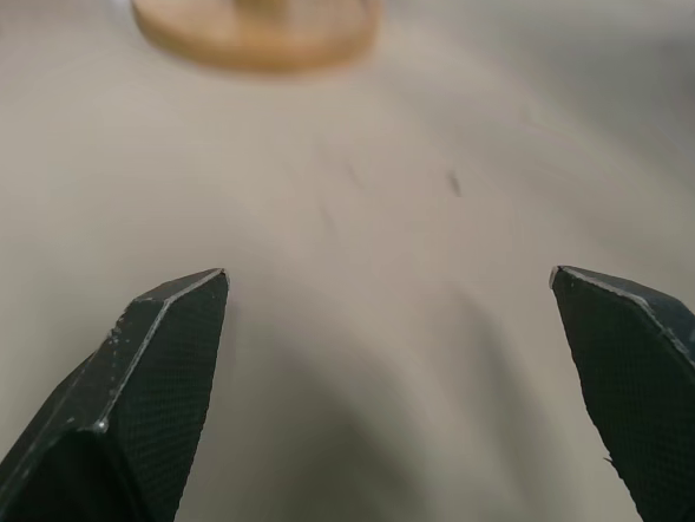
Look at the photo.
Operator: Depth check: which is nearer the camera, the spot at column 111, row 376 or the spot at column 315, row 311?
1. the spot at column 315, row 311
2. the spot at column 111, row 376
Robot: 2
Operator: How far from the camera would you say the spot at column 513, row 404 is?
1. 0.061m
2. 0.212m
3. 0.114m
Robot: 3
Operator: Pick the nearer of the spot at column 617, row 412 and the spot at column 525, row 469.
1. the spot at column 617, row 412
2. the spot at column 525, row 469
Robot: 1
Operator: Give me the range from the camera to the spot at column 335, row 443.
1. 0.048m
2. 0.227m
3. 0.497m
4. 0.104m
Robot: 4
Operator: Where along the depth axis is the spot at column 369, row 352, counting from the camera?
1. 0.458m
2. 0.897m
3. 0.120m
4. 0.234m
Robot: 3
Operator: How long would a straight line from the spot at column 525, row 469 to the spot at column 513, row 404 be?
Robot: 0.015m
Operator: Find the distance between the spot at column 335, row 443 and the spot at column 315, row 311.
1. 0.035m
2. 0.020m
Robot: 1
